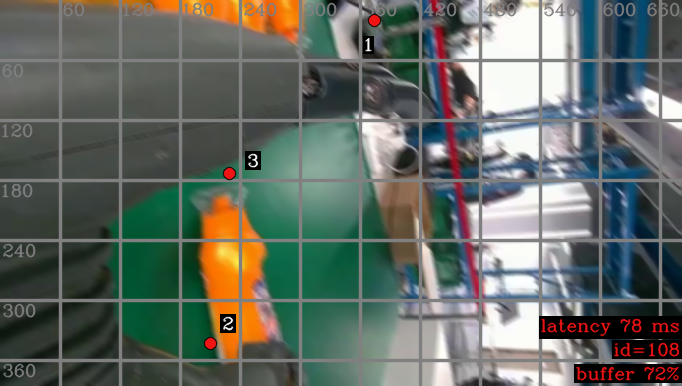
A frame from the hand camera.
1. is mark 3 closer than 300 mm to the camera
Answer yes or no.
No.
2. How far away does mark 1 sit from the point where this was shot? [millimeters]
Its depth is about 1001 mm.
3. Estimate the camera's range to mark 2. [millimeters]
Depth: 389 mm.
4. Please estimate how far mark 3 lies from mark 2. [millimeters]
Looks like 208 mm.
